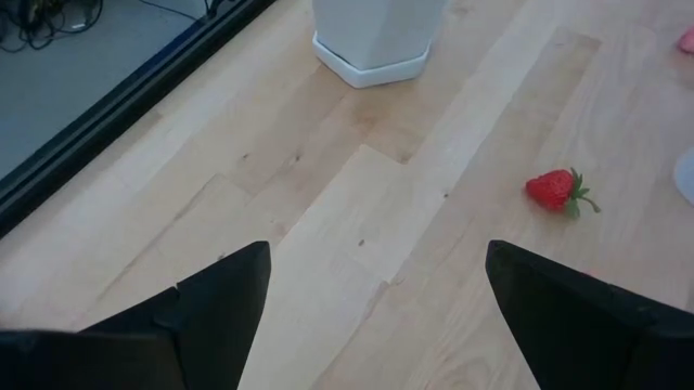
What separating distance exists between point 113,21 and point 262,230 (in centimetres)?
212.2

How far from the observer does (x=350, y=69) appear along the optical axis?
35.0 cm

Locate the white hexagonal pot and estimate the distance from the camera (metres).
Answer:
[374,38], 0.307 metres

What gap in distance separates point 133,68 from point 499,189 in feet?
6.147

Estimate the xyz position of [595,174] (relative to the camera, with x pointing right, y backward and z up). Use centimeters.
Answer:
(22.0, -31.1, 2.1)

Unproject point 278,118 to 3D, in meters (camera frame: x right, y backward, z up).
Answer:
(-0.072, -0.353, 0.080)

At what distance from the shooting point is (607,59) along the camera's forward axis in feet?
1.215

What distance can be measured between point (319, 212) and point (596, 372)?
25.2cm

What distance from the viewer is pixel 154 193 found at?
0.321 m

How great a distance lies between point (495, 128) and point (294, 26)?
258mm

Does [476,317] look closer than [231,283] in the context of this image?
No

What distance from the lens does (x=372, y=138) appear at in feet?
1.109

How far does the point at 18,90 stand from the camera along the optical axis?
1.622m

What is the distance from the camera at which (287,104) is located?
14.20 inches

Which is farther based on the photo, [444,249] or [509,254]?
[444,249]

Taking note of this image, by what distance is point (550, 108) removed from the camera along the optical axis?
0.345 metres

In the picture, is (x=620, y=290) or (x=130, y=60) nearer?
(x=620, y=290)

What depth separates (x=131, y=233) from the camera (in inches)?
11.97
